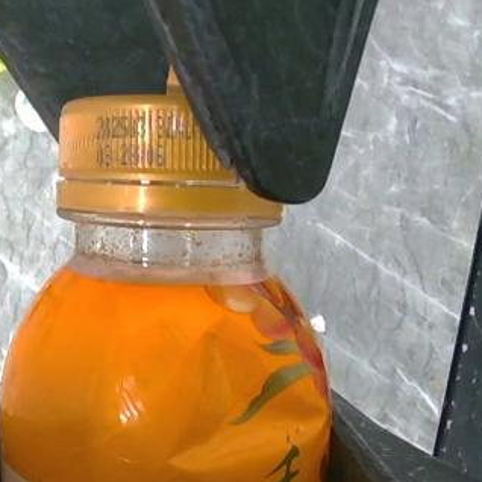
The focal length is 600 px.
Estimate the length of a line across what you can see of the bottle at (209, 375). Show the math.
True size ≈ 5.5 cm
Endpoints: (3, 375), (325, 375)
Size in the image = 325 − 3 = 322 px
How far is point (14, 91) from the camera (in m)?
0.39
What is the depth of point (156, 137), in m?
0.09
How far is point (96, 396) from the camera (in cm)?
8.8
